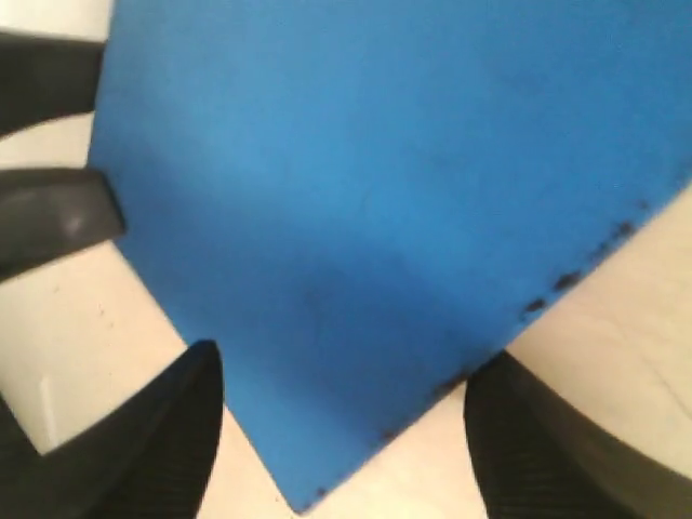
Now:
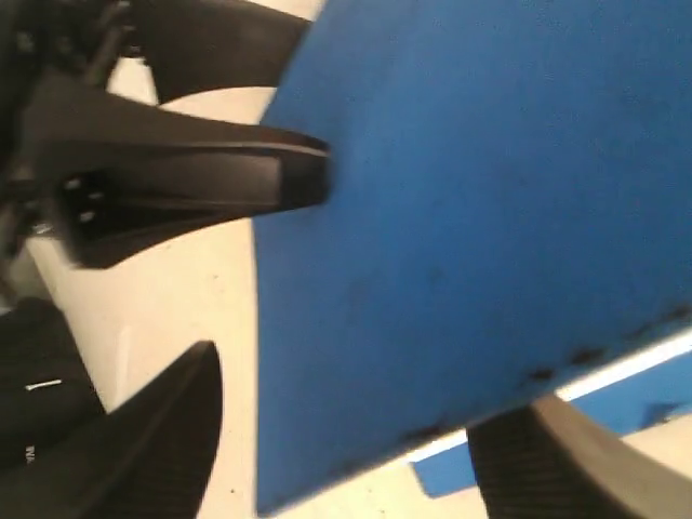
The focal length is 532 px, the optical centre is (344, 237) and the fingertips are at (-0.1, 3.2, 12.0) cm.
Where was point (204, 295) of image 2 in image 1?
[98, 333]
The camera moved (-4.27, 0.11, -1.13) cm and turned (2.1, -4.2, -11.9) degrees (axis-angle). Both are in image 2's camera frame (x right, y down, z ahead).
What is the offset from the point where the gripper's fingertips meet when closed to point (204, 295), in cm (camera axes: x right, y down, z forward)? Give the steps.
Same point in image 1: (98, 333)
Lens distortion: small
Corrected for the turn = (98, 333) rotated by (-2.1, 4.2, 11.9) degrees = (127, 302)
Shift in x = 127 - 204 = -77 px
Pixels from centre = 127 - 344 = -217 px
Depth = (focal length * move right - pixels from centre * move ahead) / shift = (532 * (-4.27) - (-217) * (-1.13)) / (-77) = (-2271.64 - 245.21) / (-77) = -2516.85 / (-77) = 32.7 cm
Right of the camera = (x - centre x) * depth / focal length = (204 - 344) * 32.7 / 532 = -8.6 cm
Down from the camera = (y - centre y) * depth / focal length = (295 - 237) * 32.7 / 532 = 3.6 cm
Offset = (right, down, depth) - fingertips = (-8.6, 3.6, 32.7) - (-0.1, 3.2, 12.0) = (-8.5, 0.4, 20.7) cm
Would closing now pinch that exact spot? no
